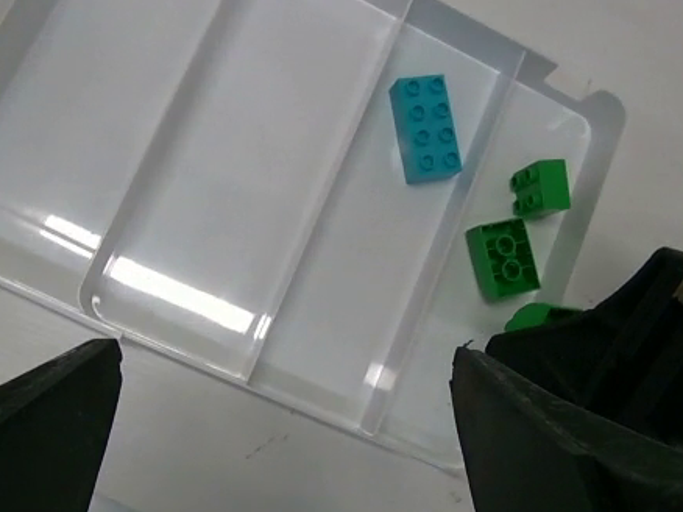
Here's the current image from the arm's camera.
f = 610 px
As the crow flies, the surface at [212, 244] to the surface at [46, 319] is 0.11 m.
Comparing the surface at [145, 405] with the surface at [521, 52], the object at greater depth is the surface at [521, 52].
The picture puts the surface at [46, 319] at a depth of 0.34 m.
